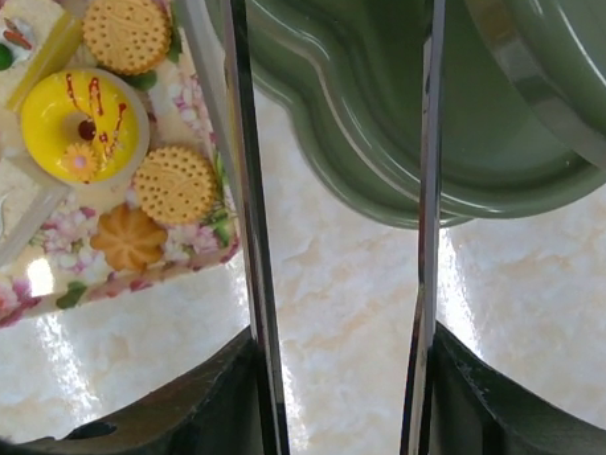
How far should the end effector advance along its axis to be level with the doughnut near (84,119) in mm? 167 mm
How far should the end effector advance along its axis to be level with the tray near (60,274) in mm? 125 mm
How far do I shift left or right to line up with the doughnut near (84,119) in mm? Left by 152 mm
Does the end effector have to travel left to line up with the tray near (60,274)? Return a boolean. True
